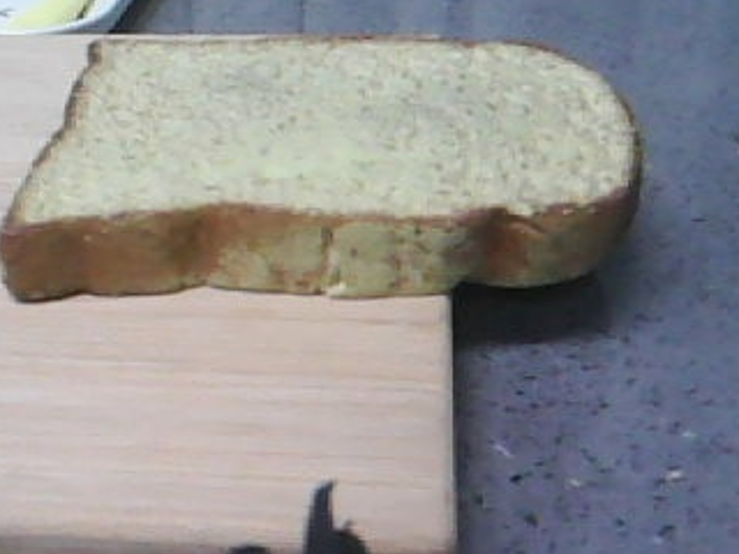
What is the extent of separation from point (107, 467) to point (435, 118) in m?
0.13

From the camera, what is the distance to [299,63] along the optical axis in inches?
12.41

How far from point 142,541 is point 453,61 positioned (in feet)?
0.58

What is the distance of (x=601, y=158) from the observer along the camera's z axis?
267mm

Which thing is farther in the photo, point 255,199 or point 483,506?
point 255,199

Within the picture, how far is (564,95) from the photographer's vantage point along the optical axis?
0.974ft

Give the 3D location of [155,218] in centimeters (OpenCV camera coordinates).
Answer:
(-4.5, -1.2, 23.6)

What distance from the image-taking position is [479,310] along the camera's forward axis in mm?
272

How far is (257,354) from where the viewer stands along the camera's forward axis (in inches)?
8.87

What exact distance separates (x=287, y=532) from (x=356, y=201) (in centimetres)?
8.4

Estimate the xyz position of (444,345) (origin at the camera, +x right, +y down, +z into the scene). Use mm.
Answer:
(15, 14, 230)

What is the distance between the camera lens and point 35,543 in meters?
0.18

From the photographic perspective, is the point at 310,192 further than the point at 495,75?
No

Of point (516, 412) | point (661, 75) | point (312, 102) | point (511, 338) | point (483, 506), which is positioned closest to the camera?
point (483, 506)

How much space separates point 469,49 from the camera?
323 mm

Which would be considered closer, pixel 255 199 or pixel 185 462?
pixel 185 462

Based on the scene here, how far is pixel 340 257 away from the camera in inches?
9.44

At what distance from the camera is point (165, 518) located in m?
0.18

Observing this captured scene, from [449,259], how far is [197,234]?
0.176 ft

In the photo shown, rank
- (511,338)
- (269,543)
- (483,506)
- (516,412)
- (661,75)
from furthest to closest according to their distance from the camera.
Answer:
(661,75) > (511,338) > (516,412) > (483,506) > (269,543)

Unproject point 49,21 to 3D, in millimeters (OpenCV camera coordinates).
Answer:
(-119, -95, 421)

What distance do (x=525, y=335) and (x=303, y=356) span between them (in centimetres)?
6.1

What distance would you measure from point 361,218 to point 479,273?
3.0cm
